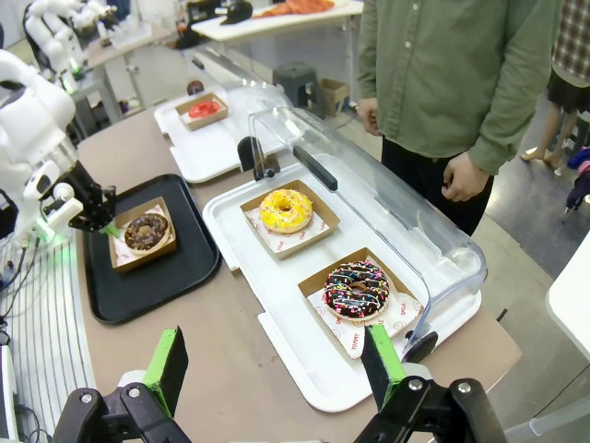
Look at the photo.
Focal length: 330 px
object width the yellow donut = 3.5 in
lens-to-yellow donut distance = 23.9 in
